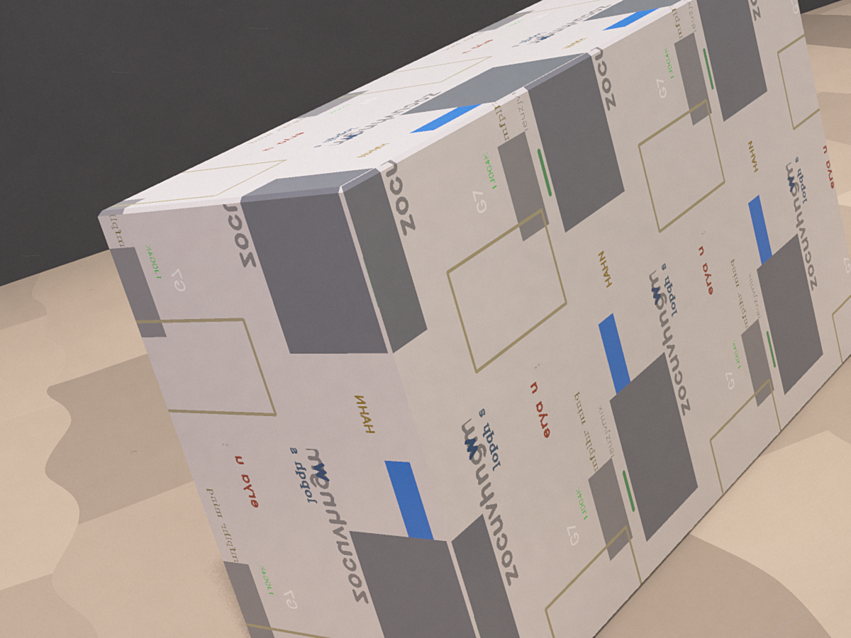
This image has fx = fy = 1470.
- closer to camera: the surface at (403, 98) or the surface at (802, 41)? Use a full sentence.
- Depth-wise, of the surface at (403, 98) and the surface at (802, 41), the nearer is the surface at (403, 98).
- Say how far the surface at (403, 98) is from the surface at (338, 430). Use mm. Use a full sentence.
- The surface at (403, 98) and the surface at (338, 430) sit about 76 mm from each other.
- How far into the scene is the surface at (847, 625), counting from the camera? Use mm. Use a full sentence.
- The depth of the surface at (847, 625) is 265 mm.
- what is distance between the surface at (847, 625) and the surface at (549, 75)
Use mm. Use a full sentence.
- Measured in 3D, the distance from the surface at (847, 625) to the surface at (549, 75) is 114 mm.
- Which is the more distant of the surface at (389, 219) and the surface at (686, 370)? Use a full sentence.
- Comparing how far the surface at (389, 219) and the surface at (686, 370) are from the camera, the farther is the surface at (686, 370).
